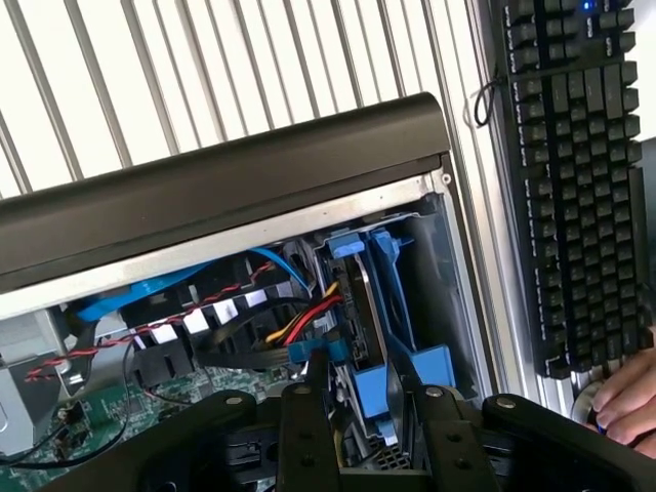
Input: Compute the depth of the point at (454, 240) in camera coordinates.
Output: Somewhere near 0.203 meters.
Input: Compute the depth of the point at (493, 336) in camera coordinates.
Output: Somewhere near 0.412 meters.
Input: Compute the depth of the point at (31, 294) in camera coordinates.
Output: Somewhere near 0.173 meters.
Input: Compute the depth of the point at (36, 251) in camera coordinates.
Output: Somewhere near 0.169 meters.
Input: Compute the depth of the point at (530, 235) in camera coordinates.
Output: Somewhere near 0.383 meters.
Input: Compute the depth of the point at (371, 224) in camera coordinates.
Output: Somewhere near 0.208 meters.
